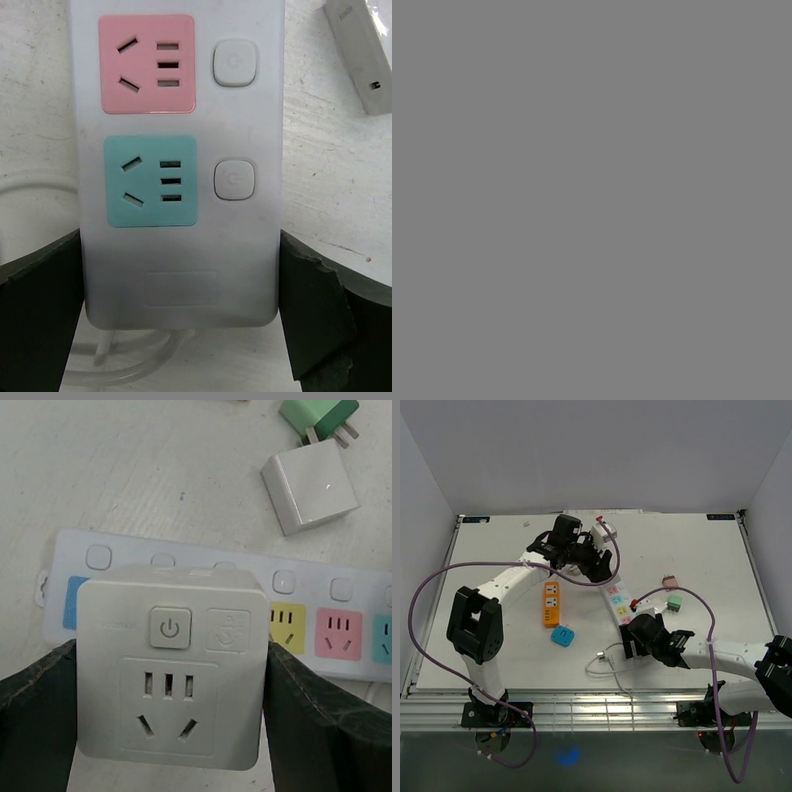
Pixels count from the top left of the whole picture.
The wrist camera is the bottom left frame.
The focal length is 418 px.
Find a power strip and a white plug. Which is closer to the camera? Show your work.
Power strip: at (355, 632), depth ≈ 28.8 cm
White plug: at (170, 658), depth ≈ 12.7 cm
Compare the depths: 12.7 < 28.8
Closer to the camera: white plug
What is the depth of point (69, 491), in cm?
30.3
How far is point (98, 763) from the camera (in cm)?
28.7
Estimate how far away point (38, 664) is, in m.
0.117
